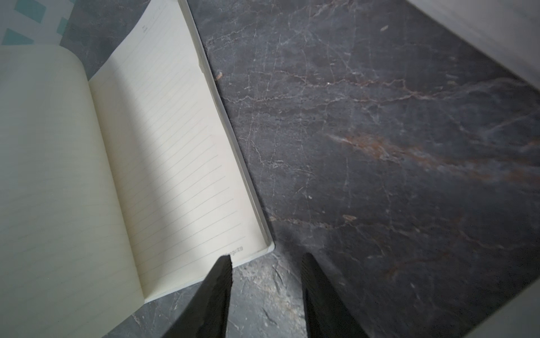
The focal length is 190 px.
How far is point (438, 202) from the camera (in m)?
0.09
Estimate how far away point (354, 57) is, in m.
0.12
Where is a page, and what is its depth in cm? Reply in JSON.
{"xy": [188, 211], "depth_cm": 15.3}
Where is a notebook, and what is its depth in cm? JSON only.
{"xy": [128, 197], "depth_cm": 18.9}
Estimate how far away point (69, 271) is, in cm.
12.8
